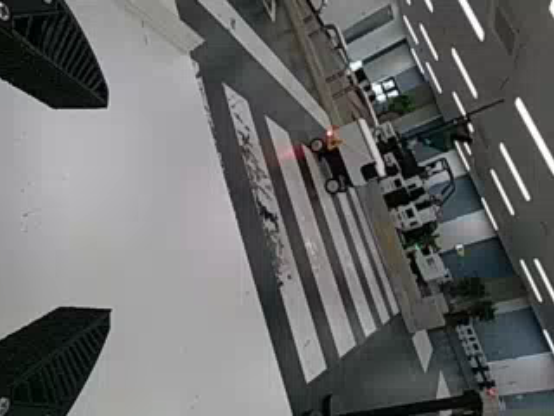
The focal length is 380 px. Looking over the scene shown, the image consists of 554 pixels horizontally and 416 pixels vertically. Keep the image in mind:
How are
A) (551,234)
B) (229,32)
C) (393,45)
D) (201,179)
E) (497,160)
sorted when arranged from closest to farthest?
(201,179) → (229,32) → (551,234) → (497,160) → (393,45)

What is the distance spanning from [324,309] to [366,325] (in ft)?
3.746

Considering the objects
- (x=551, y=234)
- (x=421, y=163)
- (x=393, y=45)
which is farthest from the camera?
(x=393, y=45)

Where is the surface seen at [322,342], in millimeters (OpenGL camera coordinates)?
(336, -999, -2829)

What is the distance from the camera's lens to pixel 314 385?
2.446 meters

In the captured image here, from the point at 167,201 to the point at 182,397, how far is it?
24.7 centimetres

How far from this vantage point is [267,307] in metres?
2.271

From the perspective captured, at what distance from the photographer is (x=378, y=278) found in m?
5.524

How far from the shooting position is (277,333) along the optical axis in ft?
7.442

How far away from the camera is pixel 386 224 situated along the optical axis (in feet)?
24.846

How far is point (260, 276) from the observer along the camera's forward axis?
233.8 cm

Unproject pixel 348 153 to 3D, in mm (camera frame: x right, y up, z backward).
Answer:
(842, 647, -4539)

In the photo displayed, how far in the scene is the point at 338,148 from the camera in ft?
15.089

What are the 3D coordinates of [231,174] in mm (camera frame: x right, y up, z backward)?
(-309, 225, -2494)

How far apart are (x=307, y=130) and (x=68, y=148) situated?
4771 millimetres

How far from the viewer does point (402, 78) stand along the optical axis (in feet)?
50.155

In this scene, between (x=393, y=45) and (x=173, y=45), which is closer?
(x=173, y=45)

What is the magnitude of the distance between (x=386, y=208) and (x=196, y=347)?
319.26 inches

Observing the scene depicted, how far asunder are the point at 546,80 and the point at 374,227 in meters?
3.196

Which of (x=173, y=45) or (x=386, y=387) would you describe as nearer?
(x=173, y=45)

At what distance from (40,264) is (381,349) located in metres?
4.441

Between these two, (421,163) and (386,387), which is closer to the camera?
(386,387)

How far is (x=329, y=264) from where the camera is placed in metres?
3.676
